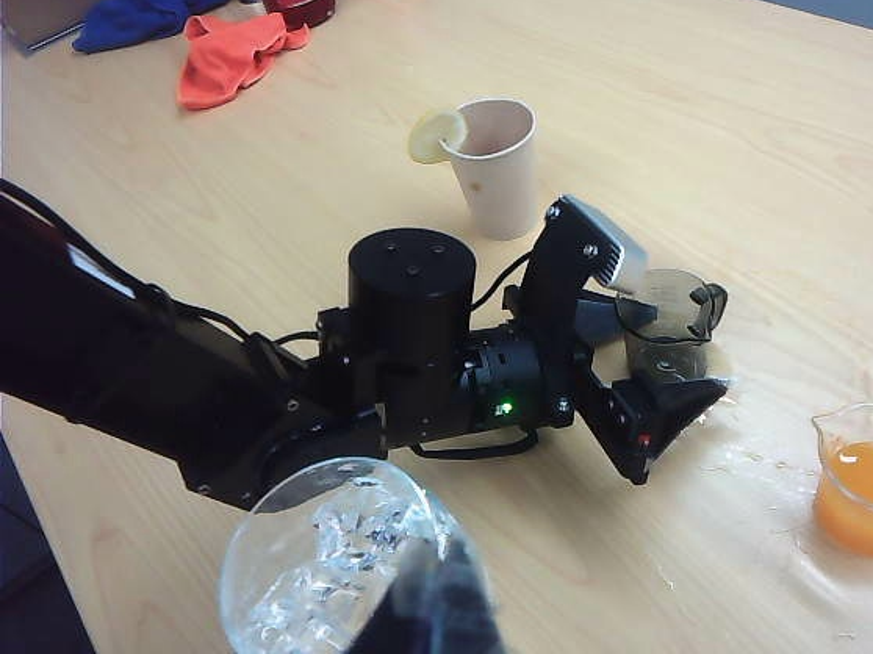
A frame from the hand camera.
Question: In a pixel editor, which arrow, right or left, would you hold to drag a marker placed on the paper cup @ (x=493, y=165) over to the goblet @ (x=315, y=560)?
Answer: left

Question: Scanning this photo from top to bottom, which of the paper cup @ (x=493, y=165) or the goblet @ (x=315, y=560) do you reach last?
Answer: the goblet

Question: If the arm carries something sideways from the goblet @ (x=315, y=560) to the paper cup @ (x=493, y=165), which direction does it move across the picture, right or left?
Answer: right

